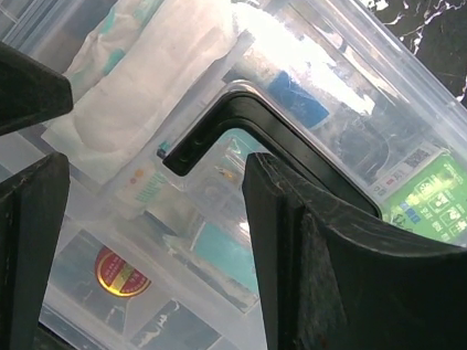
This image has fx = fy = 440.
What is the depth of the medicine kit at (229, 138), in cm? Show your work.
Real span ≈ 16.9 cm
Endpoints: (46, 326), (361, 4)
Span in the image = √((361 - 46)² + (326 - 4)²) = 450 px
Depth = focal length · real span / span in the image = 440 · 16.9 / 450 = 16.5 cm
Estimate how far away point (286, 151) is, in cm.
15.2
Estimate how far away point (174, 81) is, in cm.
15.9
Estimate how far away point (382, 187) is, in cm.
16.2
